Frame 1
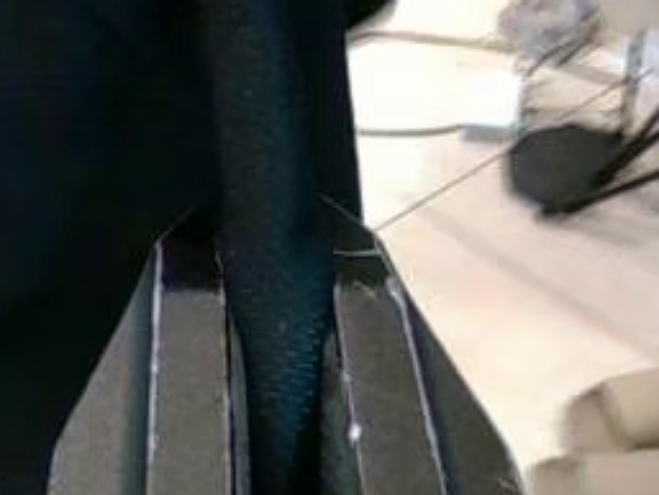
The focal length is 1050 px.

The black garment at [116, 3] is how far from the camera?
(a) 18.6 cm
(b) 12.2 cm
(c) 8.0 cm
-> b
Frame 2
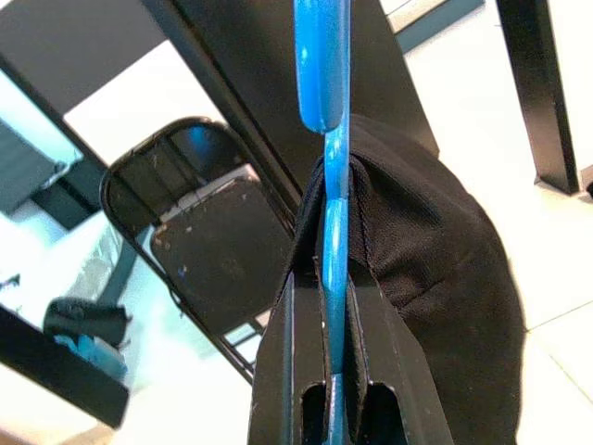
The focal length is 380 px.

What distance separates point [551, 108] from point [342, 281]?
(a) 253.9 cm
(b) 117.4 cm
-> b
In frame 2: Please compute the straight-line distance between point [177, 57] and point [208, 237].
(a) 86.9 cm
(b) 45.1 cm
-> b
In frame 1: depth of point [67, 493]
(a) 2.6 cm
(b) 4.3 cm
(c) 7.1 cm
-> c
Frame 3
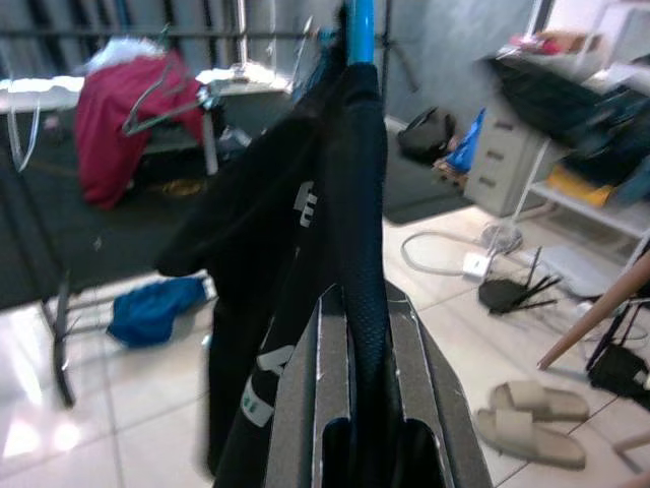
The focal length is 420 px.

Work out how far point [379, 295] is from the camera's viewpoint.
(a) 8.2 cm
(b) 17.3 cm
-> a
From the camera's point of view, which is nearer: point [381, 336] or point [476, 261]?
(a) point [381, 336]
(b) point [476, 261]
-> a
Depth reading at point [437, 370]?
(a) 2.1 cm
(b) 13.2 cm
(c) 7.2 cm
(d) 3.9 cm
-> c
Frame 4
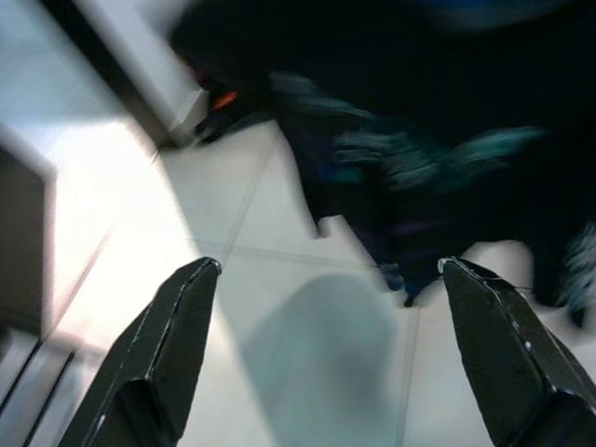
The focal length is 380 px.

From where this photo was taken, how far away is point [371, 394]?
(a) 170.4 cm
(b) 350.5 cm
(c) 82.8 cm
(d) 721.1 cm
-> c
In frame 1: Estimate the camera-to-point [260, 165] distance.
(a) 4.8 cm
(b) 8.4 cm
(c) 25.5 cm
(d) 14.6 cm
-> b
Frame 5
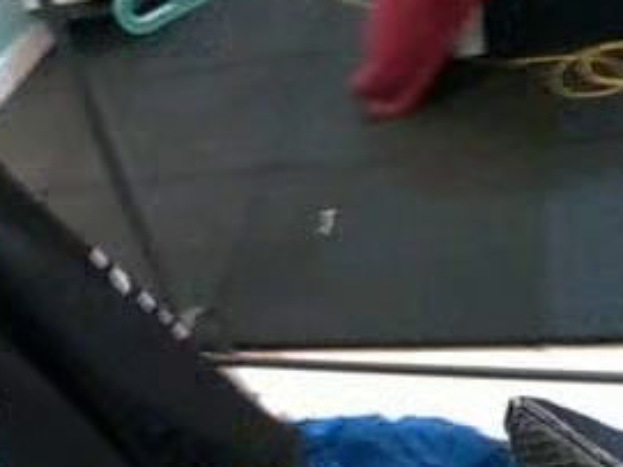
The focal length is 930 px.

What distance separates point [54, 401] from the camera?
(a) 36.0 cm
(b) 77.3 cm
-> a
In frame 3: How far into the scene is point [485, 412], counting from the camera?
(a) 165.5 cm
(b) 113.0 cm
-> b
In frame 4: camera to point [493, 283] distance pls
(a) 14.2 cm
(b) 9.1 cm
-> b
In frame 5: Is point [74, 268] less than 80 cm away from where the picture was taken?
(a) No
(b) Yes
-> b
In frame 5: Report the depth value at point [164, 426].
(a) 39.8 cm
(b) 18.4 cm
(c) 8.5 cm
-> a
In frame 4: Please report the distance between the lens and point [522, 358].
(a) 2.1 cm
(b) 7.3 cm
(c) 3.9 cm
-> b
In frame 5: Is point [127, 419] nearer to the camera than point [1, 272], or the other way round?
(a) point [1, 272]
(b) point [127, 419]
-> a
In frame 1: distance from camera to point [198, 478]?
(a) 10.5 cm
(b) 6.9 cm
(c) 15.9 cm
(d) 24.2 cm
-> b
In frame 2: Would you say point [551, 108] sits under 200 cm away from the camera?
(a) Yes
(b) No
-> a
